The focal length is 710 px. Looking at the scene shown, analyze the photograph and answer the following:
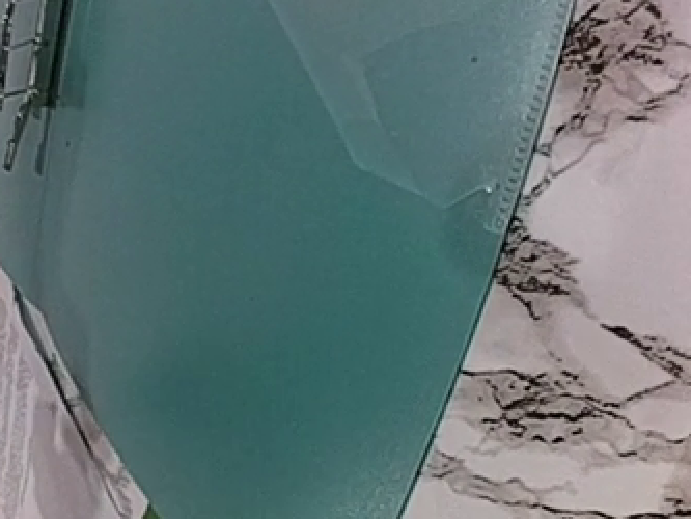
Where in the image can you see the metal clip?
(34, 34)

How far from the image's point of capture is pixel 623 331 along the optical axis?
0.116 m

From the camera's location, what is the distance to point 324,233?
173 millimetres

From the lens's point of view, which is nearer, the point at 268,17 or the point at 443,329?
the point at 443,329

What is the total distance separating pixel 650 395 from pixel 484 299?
0.039 m

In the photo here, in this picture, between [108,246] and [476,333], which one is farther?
[108,246]

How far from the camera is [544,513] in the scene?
0.128 metres

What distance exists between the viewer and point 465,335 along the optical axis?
0.142 meters

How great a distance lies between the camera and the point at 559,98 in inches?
4.87

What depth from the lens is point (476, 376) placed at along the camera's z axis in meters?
0.140

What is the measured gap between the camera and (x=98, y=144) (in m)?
0.277

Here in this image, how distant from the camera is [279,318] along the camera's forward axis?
0.189 m

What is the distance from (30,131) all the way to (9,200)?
5.6 centimetres

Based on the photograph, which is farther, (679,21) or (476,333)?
(476,333)

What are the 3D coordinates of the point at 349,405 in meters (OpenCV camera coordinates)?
(0.001, 0.035, 0.169)

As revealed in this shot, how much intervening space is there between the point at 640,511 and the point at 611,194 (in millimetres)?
56

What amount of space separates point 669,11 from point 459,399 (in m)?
0.085

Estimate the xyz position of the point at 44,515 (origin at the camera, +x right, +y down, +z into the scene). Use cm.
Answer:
(-17.1, 14.9, 36.4)
